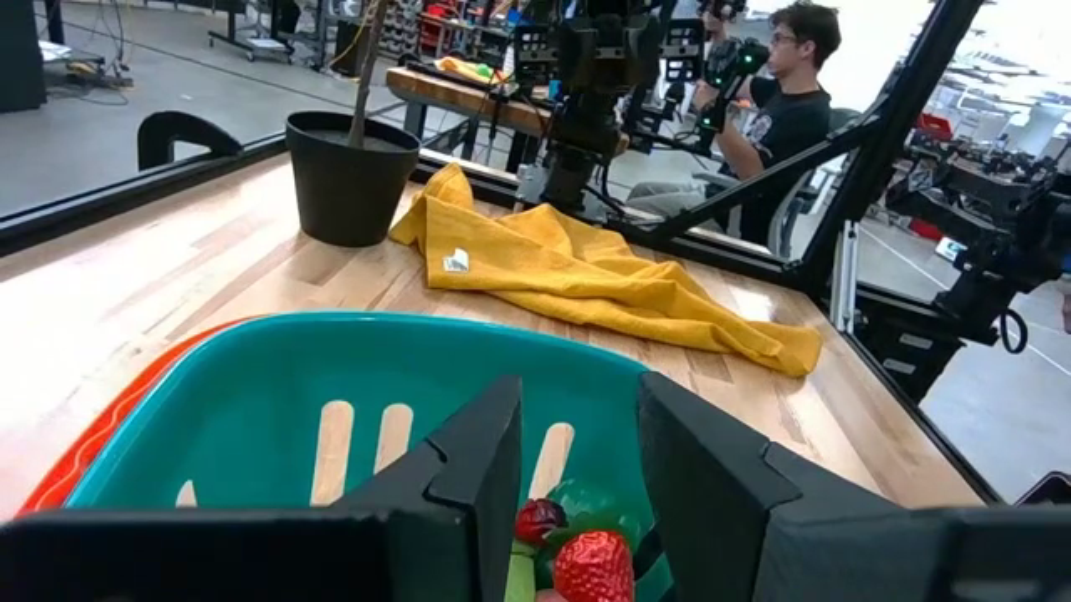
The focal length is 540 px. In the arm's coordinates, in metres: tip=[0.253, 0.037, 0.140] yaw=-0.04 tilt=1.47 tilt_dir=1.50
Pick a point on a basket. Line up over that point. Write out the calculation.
Basket: pixel (288, 408)
Where the gripper would land: below the picture
Gap right in the picture ≈ -0.094 m
Gap up in the picture ≈ 0.097 m
Picture right, in the arm's axes = (cos(yaw), sin(yaw)) = (cos(-0.04), sin(-0.04)) = (0.999, -0.040)
Picture up, in the arm's axes = (-sin(yaw), cos(yaw)) = (0.040, 0.999)
Move = gap right × picture right + gap up × picture up = -0.094 × (0.999, -0.040) + 0.097 × (0.040, 0.999) = (-0.090, 0.101) m
Goal = tip + move = (0.253, 0.037) + (-0.090, 0.101) = (0.163, 0.138) m
Length of the move = √((-0.090)² + 0.101²) = 0.135 m
Already lined up (within 0.02 m)? 0.135 ≥ 0.02, so no
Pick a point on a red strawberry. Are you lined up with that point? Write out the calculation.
Red strawberry: pixel (593, 562)
Where the gripper would land: below the picture
Gap right in the picture ≈ 0.038 m
Gap up in the picture ≈ 0.051 m
Picture right, in the arm's axes = (cos(yaw), sin(yaw)) = (cos(-0.04), sin(-0.04)) = (0.999, -0.040)
Picture up, in the arm's axes = (-sin(yaw), cos(yaw)) = (0.040, 0.999)
Move = gap right × picture right + gap up × picture up = 0.038 × (0.999, -0.040) + 0.051 × (0.040, 0.999) = (0.040, 0.049) m
Goal = tip + move = (0.253, 0.037) + (0.040, 0.049) = (0.293, 0.086) m
Length of the move = √(0.040² + 0.049²) = 0.063 m
Lined up (within 0.02 m)? 0.063 ≥ 0.02, so no
